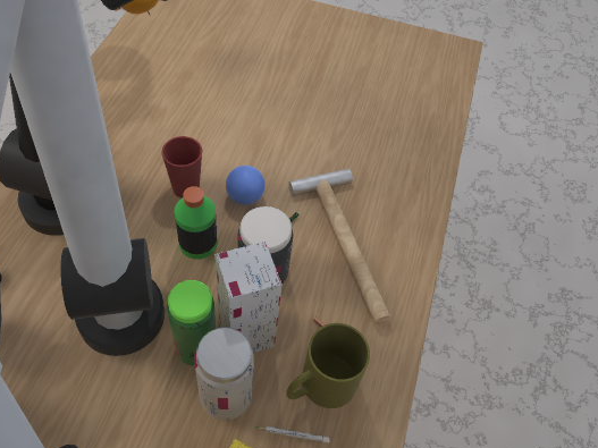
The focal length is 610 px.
camera to the pencil located at (295, 433) distance pls
A rough figure will do. -> Approx. 83 centimetres.
how far is it the jar located at (225, 372) to the hammer located at (344, 235)
A rough figure will do. -> Approx. 36 centimetres.
The jar located at (225, 372) vs the surface at (414, 235): is the first one farther from the camera? Write 1 for yes and 0 for no. -> 0
If I'm looking through this camera, how far away is the hammer located at (344, 235)? A rough figure will do. -> Approx. 100 centimetres.
Please give distance of the pencil located at (295, 433) from the surface at (588, 328). A rough figure will do. -> Approx. 154 centimetres.
i need the depth for the surface at (2, 130)
A rough figure will do. -> Approx. 232 centimetres.
